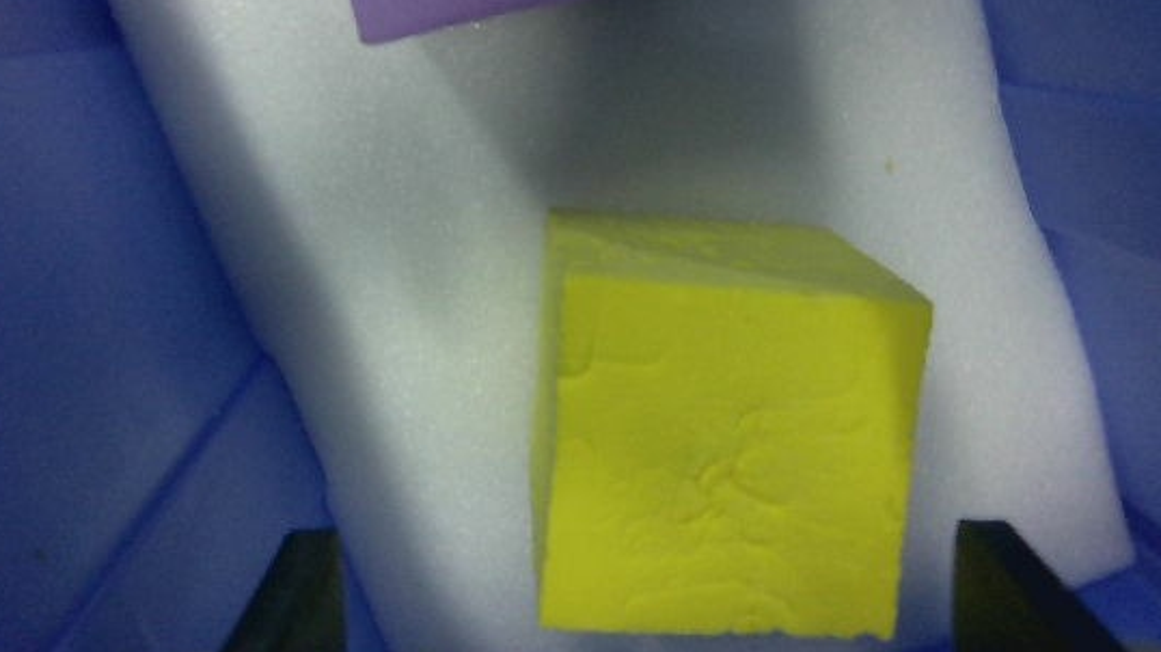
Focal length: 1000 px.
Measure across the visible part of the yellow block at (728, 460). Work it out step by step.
Real span ≈ 7.7 cm
Edges: (719, 633), (742, 223)
Apparent span = √((742 - 719)² + (633 - 223)²) = 411 px
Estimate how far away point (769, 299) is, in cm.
15.6
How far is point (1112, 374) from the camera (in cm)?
21.2
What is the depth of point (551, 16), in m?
0.203
